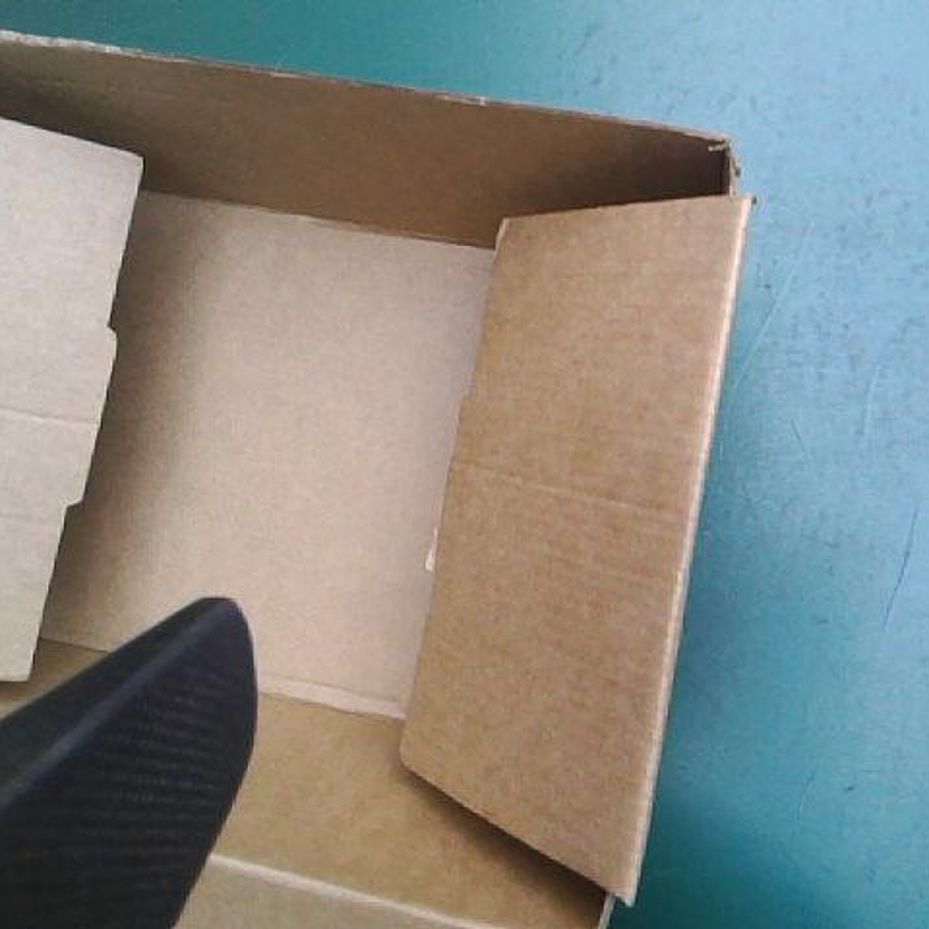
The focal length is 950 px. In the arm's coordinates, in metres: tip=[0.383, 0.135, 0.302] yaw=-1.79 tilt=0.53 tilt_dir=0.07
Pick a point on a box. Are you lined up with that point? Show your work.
Box: pixel (289, 428)
Where the gripper would land: (671, 623)
Offset right in the image ≈ -0.152 m
Offset up in the image ≈ 0.061 m
Image right, in the arm's axes = (cos(yaw), sin(yaw)) = (cos(-1.79), sin(-1.79)) = (-0.217, -0.976)
Image up, in the arm's axes = (-sin(yaw), cos(yaw)) = (0.976, -0.217)
Move = offset right × image right + offset up × image up = -0.152 × (-0.217, -0.976) + 0.061 × (0.976, -0.217) = (0.093, 0.135) m
Target = tip + move = (0.383, 0.135) + (0.093, 0.135) = (0.476, 0.270) m
Length of the move = √(0.093² + 0.135²) = 0.164 m
Lined up (within 0.02 m)? 0.164 ≥ 0.02, so no
